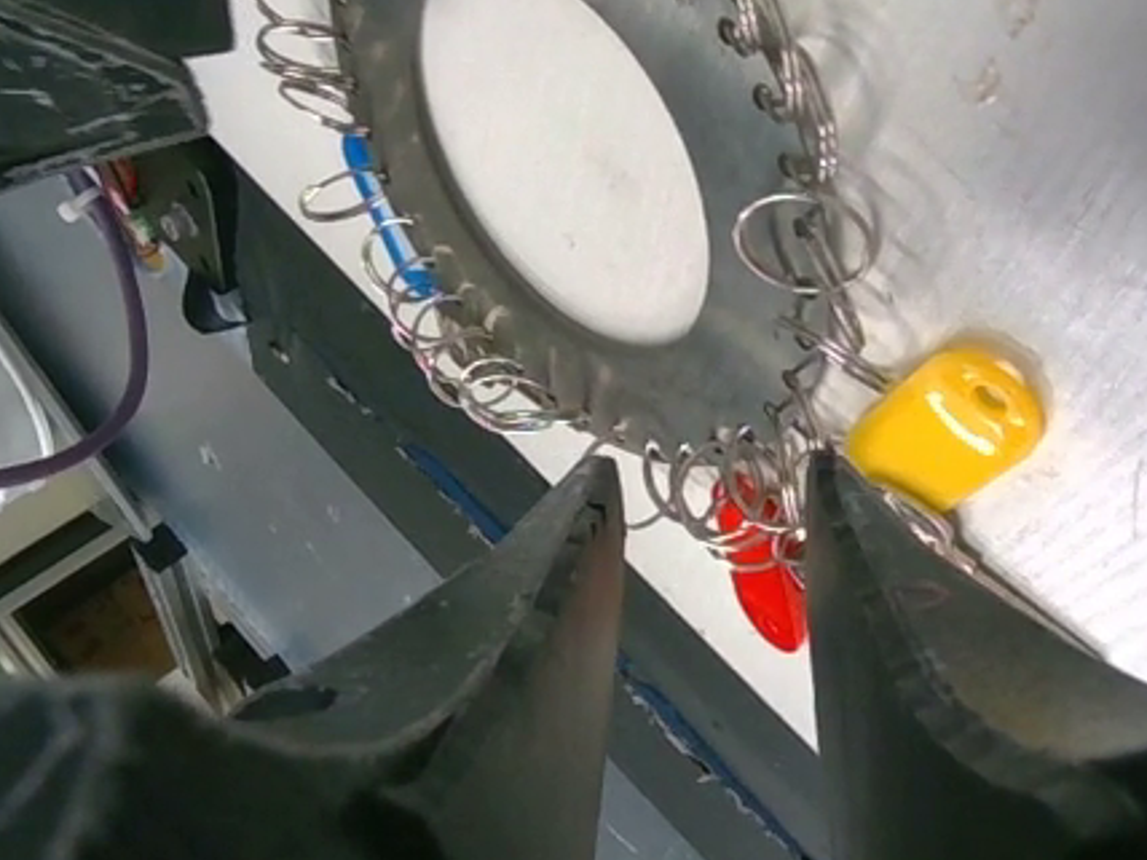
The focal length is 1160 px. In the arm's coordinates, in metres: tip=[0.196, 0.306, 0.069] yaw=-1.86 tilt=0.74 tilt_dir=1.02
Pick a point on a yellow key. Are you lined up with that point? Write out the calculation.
Yellow key: at (944, 432)
Spot straight below the gripper: (931, 271)
Error right in the image: about 0.009 m
Error up in the image: about -0.024 m
Image right, in the arm's axes = (cos(yaw), sin(yaw)) = (cos(-1.86), sin(-1.86)) = (-0.285, -0.958)
Image up, in the arm's axes = (-sin(yaw), cos(yaw)) = (0.958, -0.285)
Move = error right * image right + error up * image up = 0.009 * (-0.285, -0.958) + (-0.024) * (0.958, -0.285) = (-0.026, -0.002) m
Target = tip + move = (0.196, 0.306) + (-0.026, -0.002) = (0.170, 0.304) m
Length of the move = sqrt((-0.026)^2 + (-0.002)^2) = 0.026 m
Lined up (within 0.02 m)? 0.026 >= 0.02, so no
